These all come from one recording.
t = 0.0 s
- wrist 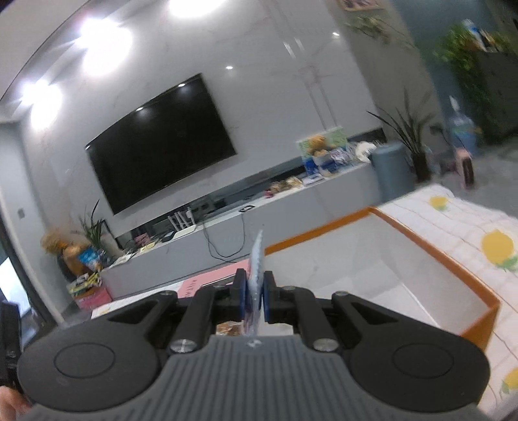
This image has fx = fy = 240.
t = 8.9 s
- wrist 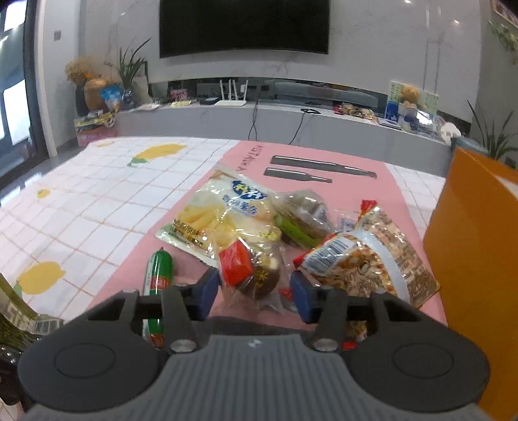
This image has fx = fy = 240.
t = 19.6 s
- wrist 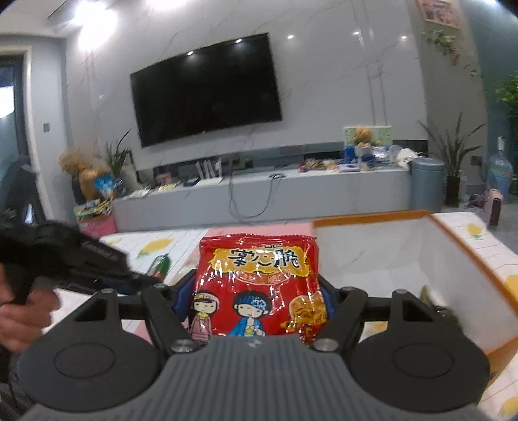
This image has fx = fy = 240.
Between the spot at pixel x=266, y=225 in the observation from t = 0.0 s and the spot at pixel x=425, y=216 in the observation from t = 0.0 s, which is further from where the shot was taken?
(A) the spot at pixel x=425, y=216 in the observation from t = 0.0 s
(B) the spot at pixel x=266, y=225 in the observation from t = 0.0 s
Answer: B
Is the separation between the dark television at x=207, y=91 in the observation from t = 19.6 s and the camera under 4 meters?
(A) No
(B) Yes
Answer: B
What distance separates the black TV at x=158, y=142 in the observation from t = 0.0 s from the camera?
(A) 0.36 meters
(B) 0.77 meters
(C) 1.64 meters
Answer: C
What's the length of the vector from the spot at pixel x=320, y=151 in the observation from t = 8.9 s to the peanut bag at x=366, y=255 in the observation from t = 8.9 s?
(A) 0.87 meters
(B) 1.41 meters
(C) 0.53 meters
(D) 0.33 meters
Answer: D
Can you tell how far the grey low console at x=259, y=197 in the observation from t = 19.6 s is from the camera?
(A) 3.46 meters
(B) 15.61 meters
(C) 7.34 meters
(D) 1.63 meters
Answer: D
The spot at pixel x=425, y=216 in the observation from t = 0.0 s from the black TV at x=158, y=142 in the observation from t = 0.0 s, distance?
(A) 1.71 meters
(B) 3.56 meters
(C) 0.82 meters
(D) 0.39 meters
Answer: A
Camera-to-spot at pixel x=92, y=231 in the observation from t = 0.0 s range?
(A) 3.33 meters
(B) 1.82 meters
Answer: B
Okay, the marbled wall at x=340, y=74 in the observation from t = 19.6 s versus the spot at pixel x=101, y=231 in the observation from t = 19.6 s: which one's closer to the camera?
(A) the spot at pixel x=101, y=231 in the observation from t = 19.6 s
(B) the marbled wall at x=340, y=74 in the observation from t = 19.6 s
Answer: B
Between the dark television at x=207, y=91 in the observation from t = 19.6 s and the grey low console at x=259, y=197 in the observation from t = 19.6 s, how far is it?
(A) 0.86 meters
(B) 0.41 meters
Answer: A
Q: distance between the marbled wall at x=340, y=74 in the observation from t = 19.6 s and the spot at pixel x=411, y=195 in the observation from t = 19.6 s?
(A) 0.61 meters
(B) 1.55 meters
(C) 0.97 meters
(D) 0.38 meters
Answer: C
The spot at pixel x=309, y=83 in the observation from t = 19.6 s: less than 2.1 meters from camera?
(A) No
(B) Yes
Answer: B
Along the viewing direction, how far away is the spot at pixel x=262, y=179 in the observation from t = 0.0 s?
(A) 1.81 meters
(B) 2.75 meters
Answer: A
